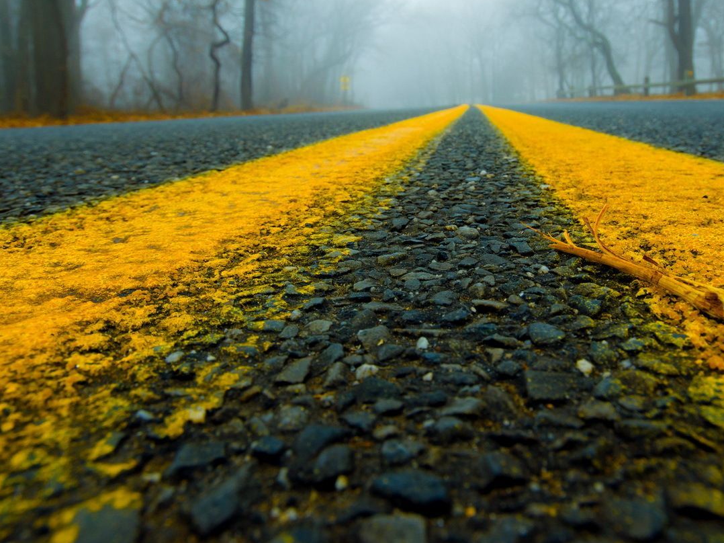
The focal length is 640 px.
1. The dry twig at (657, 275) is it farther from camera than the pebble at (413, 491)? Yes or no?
yes
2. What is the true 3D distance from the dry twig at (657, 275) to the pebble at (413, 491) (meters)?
0.080
